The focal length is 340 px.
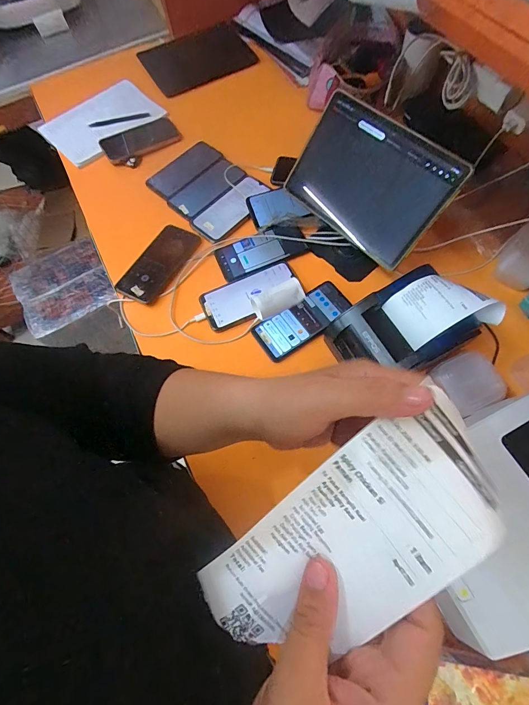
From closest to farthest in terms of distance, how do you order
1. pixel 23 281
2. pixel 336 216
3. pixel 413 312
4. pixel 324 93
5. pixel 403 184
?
pixel 413 312, pixel 403 184, pixel 336 216, pixel 324 93, pixel 23 281

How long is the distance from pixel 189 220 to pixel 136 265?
0.470 feet

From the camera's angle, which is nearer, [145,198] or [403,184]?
[403,184]

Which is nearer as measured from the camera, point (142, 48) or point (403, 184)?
point (403, 184)

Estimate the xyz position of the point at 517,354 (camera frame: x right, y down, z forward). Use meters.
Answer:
(0.399, 0.003, 0.533)

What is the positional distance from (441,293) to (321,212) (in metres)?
0.277

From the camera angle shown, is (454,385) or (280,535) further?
(454,385)

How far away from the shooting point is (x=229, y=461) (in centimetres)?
49.4

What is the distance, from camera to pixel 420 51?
618 millimetres

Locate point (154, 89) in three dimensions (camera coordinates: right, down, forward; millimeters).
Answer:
(-277, -666, 869)

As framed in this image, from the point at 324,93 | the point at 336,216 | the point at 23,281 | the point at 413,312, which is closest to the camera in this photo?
the point at 413,312

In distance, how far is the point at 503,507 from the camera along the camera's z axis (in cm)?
31.3

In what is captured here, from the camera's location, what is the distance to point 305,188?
0.605 m

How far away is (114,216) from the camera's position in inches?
30.29

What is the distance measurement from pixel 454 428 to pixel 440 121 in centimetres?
67.4

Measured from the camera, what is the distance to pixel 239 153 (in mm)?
1085

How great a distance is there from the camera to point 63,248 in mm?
1368

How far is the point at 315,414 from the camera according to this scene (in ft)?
0.624

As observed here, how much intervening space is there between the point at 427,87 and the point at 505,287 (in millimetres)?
458

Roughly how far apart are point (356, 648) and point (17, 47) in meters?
1.664

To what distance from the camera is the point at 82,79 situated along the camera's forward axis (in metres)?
0.948

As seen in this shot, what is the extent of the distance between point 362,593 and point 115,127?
102.0 cm

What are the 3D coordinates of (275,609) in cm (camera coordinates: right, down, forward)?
(0.6, 14.2, 18.9)
